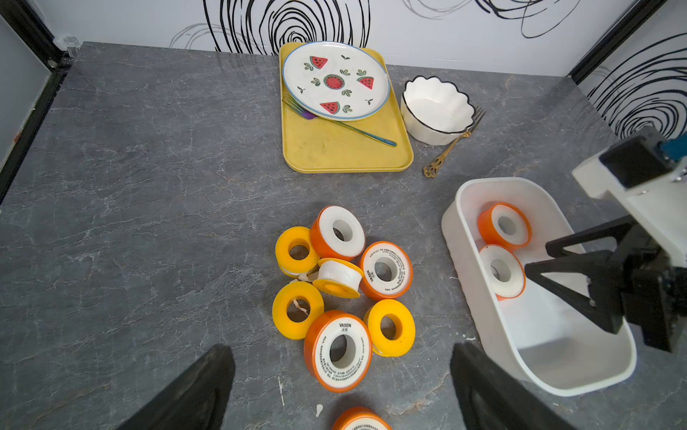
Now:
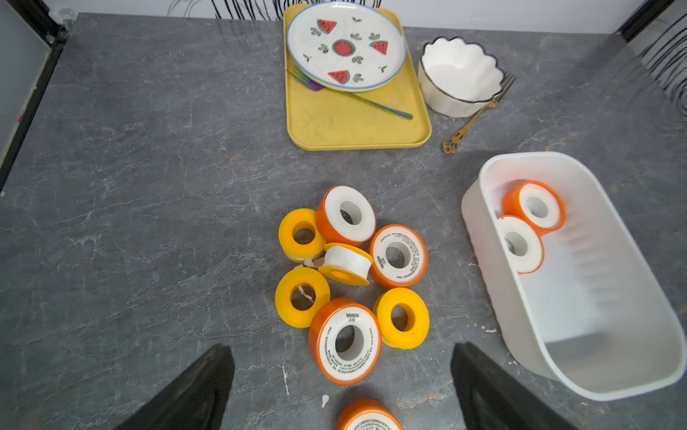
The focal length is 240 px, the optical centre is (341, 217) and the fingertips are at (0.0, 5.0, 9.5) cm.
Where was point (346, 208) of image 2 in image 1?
[338, 226]
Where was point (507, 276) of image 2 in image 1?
[483, 288]
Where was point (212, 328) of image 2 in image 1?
[209, 342]
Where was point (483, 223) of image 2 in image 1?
[461, 240]
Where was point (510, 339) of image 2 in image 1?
[487, 346]
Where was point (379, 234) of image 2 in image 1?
[368, 250]
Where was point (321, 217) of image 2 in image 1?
[315, 234]
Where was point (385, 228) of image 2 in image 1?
[374, 245]
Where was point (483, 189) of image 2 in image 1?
[459, 210]
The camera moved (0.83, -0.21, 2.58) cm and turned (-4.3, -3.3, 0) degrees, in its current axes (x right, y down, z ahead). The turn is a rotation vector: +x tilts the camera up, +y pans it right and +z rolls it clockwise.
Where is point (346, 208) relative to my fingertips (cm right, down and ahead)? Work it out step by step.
Match in image 1: (338, 226)
Lens distortion: small
Without the rotation = (338, 226) rotated by (4.3, 3.3, 0) degrees = (352, 208)
Parallax in x = 352 − 346 = 6 px, too small to triangulate
Depth ≈ 29.5 cm
Right of the camera = (x − centre x) × depth ÷ focal length = (346 − 341) × 29.5 ÷ 240 = 0.6 cm
Down from the camera = (y − centre y) × depth ÷ focal length = (208 − 217) × 29.5 ÷ 240 = -1.1 cm
From the fingertips = (right, down, depth) − fingertips = (0.6, -1.1, 29.5) − (0.0, 5.0, 9.5) = (0.6, -6.1, 20.0) cm
Is that point where the fingertips would close? no
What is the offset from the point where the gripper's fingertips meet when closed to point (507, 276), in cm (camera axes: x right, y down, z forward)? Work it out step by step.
Match in image 1: (483, 288)
Lens distortion: small
Without the rotation = (483, 288) rotated by (4.3, 3.3, 0) degrees = (499, 271)
Parallax in x = 499 − 507 = -8 px, too small to triangulate
Depth ≈ 25.4 cm
Right of the camera ≈ 17.6 cm
Down from the camera ≈ 5.8 cm
From the fingertips = (right, down, depth) − fingertips = (17.6, 5.8, 25.4) − (0.0, 5.0, 9.5) = (17.6, 0.8, 15.9) cm
Is that point where the fingertips would close? no
